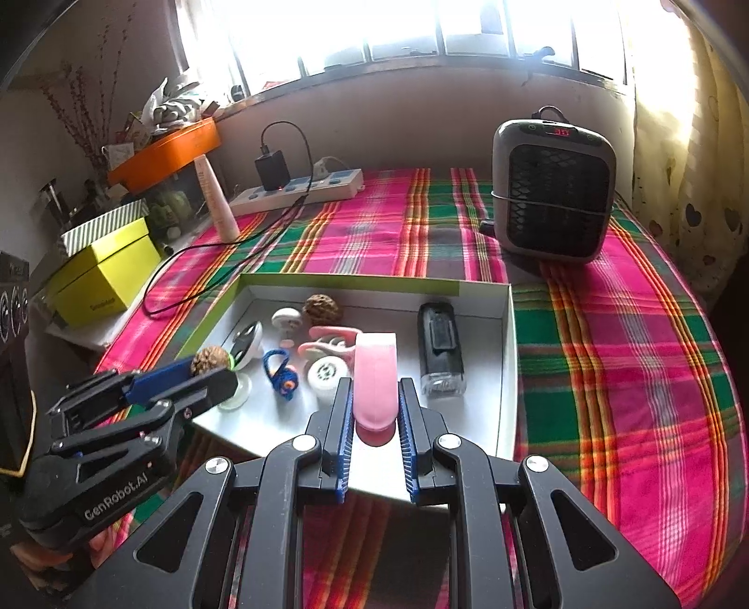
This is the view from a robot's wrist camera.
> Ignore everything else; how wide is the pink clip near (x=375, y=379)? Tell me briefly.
Side to side, the width of the pink clip near (x=375, y=379) is about 1.7 centimetres.
